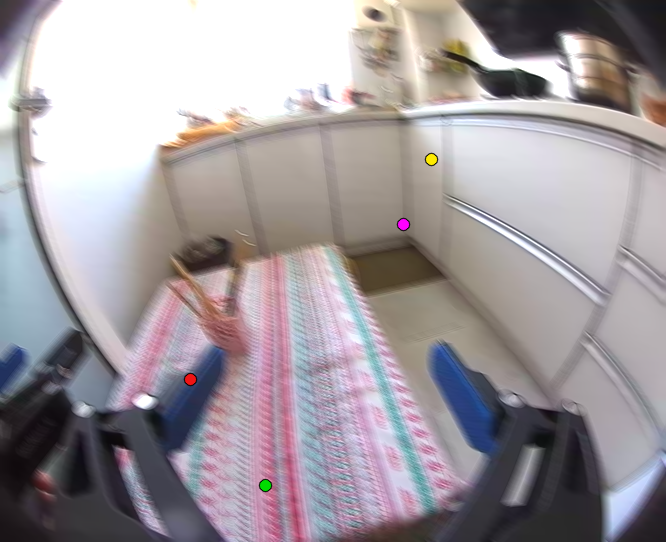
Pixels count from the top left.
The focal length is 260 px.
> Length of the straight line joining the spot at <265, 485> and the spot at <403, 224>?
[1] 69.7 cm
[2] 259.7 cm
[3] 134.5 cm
3
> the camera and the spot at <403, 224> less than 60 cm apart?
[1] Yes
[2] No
2
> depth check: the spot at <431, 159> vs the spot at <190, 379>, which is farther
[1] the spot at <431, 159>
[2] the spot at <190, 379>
1
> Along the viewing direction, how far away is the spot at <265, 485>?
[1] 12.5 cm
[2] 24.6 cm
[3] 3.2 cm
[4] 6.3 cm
2
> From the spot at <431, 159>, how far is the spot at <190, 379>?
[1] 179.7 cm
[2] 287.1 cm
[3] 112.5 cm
3
